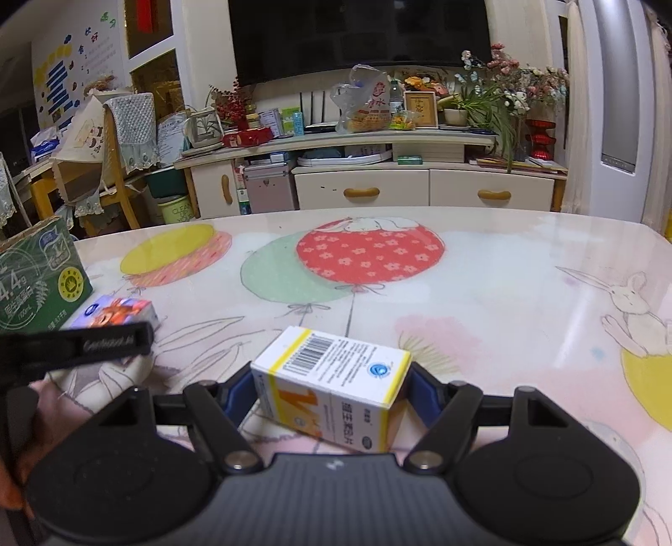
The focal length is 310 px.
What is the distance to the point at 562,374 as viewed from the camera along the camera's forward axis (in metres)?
0.145

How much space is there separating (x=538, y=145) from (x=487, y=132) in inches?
12.99

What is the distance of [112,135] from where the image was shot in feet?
3.550

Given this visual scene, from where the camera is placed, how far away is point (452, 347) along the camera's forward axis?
179 millimetres

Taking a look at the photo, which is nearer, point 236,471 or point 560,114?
point 236,471

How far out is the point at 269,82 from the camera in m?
1.259

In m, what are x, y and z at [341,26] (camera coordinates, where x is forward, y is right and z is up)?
(1.015, 0.024, 1.201)

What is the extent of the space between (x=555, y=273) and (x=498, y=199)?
1.044m

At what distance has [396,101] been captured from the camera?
1.109 m

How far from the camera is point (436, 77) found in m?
1.119

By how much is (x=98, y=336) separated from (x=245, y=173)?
4.155ft

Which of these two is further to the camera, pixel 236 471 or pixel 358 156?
pixel 358 156

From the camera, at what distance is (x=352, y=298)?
231 mm

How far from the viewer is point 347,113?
43.88 inches

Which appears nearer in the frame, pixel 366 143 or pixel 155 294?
pixel 155 294

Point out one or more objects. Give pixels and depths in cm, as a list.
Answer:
- bench (504, 303): 20.5 cm
- white-and-yellow medicine box (332, 386): 10.5 cm

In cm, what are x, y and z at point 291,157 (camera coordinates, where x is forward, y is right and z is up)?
(122.7, -18.9, 58.4)

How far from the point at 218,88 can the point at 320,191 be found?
0.875 metres
